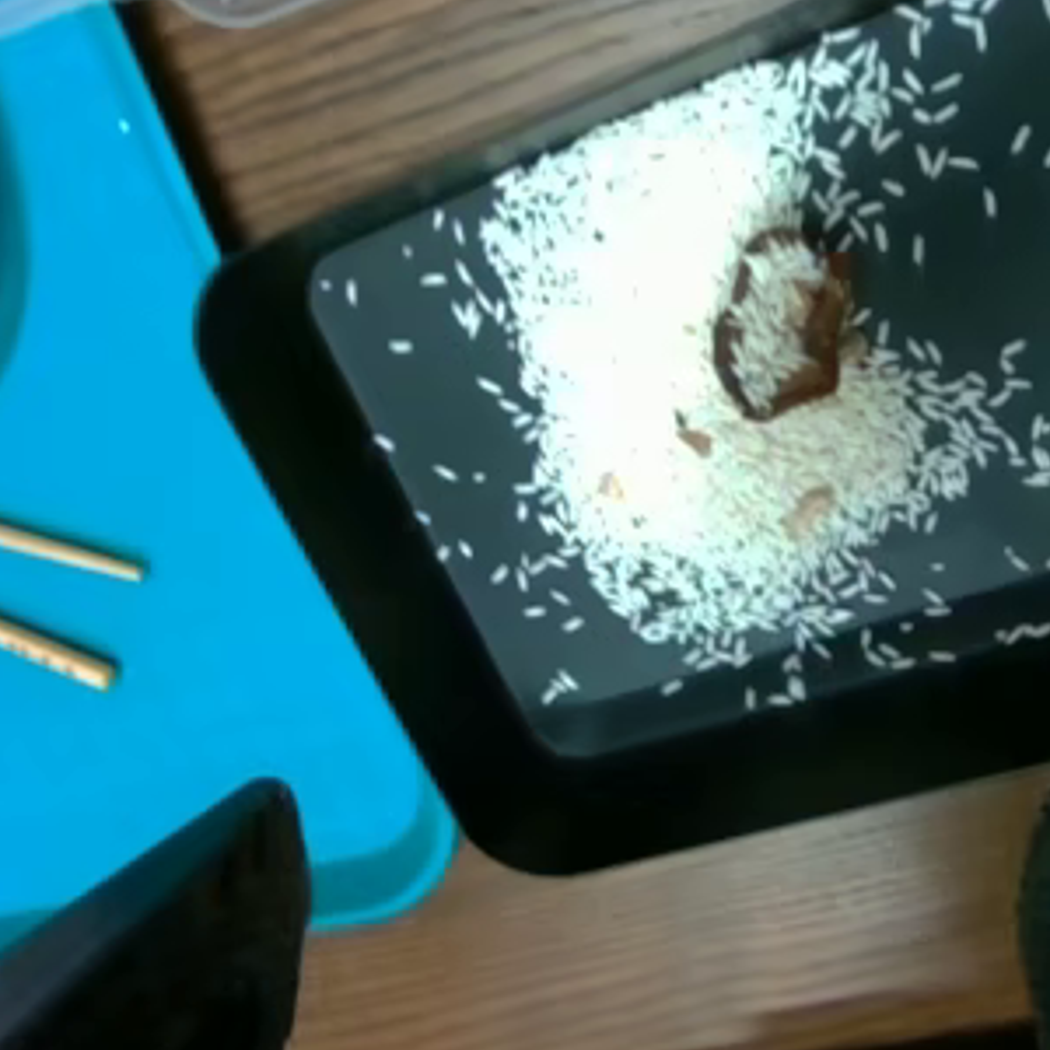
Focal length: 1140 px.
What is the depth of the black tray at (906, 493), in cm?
27.8
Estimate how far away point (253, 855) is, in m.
0.08
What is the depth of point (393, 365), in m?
0.31
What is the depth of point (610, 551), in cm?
31.5
